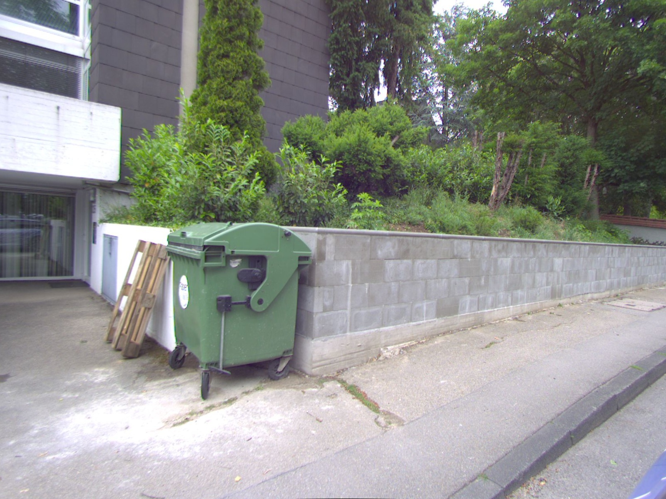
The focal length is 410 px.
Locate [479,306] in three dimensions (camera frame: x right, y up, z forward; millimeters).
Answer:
(2116, -788, 5905)

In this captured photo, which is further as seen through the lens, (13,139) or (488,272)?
(13,139)

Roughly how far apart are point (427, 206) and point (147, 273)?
17.8 feet

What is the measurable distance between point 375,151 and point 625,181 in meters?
15.5

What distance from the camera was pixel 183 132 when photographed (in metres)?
5.09

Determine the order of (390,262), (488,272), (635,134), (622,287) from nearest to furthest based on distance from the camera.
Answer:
(390,262) → (488,272) → (622,287) → (635,134)

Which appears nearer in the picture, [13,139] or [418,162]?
[13,139]

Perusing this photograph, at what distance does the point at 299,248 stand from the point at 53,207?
8585mm

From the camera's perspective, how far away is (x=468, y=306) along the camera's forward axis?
575 centimetres

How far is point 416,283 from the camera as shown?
5.02 m

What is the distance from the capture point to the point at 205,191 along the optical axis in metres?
4.88

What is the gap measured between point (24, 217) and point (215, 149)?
673cm

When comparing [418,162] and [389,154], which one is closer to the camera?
[389,154]

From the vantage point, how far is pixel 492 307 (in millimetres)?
6124

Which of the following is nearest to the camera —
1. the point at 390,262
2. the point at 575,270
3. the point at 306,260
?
the point at 306,260

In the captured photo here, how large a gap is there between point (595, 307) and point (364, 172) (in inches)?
197

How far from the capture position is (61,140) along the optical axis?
23.9 feet

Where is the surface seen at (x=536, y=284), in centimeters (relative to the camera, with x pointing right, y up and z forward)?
(352, -59, 702)

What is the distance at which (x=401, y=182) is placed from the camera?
10.3 meters

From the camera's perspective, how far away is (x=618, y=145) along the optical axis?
16.9 meters

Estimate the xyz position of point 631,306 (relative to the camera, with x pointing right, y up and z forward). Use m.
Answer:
(5.94, -1.09, 8.02)

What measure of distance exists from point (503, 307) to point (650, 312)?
3.39 m

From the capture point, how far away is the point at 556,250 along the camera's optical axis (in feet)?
24.5
